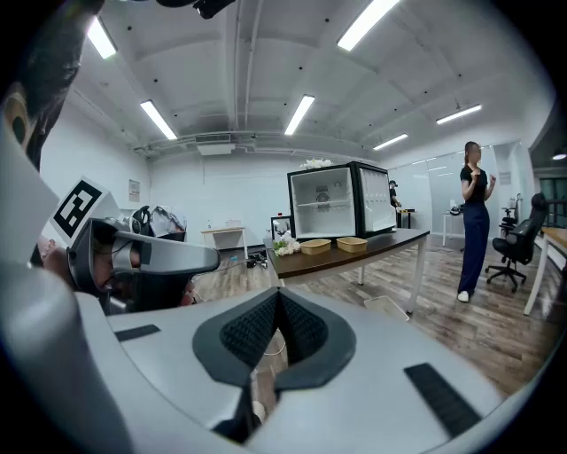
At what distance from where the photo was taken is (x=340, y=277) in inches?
70.48

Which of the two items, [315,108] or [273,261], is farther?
[315,108]

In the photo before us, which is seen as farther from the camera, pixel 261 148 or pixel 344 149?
pixel 344 149

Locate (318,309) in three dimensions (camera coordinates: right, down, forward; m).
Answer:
(0.023, 0.053, 0.073)

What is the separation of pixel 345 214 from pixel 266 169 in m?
3.375

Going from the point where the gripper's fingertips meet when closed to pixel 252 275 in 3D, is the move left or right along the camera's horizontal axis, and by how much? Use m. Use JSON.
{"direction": "left", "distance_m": 0.482}

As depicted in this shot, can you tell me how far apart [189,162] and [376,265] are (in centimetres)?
524.2

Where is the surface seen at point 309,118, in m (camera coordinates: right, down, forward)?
(0.833, -3.060, 3.292)

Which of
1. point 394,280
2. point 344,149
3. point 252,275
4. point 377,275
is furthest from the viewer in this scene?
point 344,149

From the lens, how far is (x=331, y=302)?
3.20 inches

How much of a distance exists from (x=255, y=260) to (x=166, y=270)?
2926mm

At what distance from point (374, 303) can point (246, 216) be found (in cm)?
347.1

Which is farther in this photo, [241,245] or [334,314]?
[241,245]

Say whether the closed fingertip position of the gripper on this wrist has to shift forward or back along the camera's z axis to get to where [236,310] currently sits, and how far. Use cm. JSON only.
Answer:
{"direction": "back", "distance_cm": 3.6}

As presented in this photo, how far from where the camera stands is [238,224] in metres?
3.325

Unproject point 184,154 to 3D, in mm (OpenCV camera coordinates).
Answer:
(-2912, -2065, 3278)

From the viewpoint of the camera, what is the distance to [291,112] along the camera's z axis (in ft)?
9.669

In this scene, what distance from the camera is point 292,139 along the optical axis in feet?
12.279

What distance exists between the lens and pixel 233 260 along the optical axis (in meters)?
3.024

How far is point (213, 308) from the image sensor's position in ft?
0.234

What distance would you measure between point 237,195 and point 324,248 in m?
3.487

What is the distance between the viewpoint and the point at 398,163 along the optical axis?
3603mm

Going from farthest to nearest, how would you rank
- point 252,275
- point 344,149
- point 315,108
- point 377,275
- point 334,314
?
point 344,149
point 315,108
point 252,275
point 377,275
point 334,314

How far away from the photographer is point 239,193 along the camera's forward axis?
12.194 feet

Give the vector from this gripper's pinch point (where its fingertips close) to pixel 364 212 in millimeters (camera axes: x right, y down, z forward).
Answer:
(492, -115, 599)

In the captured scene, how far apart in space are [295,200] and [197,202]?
3609 millimetres

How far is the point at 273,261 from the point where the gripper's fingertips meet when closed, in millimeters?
533
